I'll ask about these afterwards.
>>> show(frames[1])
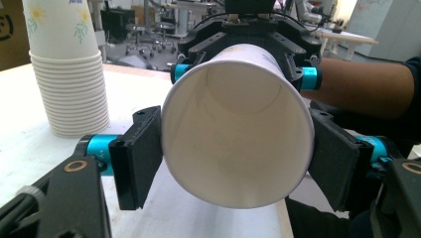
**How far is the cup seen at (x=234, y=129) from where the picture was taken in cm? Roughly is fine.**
14

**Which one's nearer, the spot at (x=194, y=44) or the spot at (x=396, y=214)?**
spot at (x=396, y=214)

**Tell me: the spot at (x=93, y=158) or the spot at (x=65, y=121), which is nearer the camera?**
spot at (x=93, y=158)

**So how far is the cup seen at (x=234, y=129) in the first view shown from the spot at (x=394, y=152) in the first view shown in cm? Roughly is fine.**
8

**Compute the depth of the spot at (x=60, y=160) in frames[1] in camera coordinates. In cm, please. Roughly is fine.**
24

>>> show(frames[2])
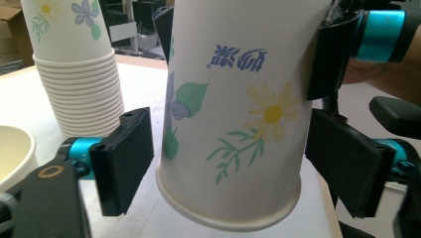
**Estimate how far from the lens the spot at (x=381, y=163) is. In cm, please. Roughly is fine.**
6

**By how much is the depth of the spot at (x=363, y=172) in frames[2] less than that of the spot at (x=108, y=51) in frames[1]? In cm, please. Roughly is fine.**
298

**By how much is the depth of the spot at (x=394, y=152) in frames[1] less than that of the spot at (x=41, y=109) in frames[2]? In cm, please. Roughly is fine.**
22

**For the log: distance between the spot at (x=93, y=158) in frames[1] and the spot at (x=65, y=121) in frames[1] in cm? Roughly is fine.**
24

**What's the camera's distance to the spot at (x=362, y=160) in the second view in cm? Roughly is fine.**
7

